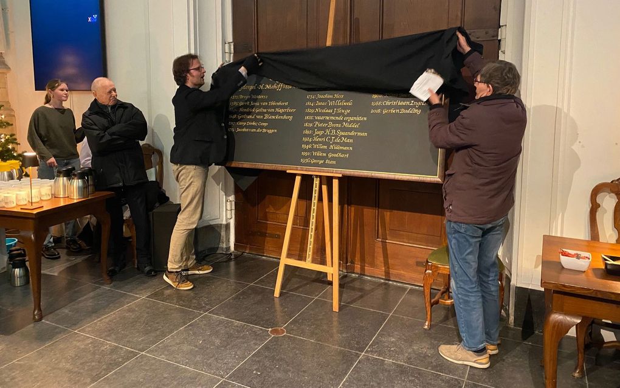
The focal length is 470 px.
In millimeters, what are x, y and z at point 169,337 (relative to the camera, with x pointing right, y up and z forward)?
(-882, -905, 2947)

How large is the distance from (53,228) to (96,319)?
2.24m

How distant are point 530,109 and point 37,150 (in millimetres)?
4325

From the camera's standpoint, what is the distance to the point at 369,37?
371cm

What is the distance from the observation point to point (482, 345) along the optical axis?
8.54ft

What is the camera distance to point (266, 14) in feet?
13.6

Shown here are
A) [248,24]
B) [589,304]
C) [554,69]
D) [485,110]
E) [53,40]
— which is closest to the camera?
[589,304]

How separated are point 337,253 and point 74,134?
3.05m

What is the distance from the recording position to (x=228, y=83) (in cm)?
352

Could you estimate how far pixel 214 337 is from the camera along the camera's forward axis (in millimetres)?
2949

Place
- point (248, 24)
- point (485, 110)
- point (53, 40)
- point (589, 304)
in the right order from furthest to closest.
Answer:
point (53, 40), point (248, 24), point (485, 110), point (589, 304)

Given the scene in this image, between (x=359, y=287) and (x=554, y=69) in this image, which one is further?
(x=359, y=287)

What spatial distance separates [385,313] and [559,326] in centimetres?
141

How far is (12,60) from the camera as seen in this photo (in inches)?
229

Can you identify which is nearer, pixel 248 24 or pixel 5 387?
pixel 5 387

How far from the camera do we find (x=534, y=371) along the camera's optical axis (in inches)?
101

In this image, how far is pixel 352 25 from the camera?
3.78 metres

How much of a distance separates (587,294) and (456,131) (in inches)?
38.5

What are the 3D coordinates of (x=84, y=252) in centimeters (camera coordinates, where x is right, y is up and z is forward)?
(-224, -58, 465)

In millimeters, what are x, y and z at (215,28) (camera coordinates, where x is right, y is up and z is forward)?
(-879, 1535, 4355)

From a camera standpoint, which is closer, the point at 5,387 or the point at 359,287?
the point at 5,387

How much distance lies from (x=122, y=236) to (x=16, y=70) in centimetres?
324

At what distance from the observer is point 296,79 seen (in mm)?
3545
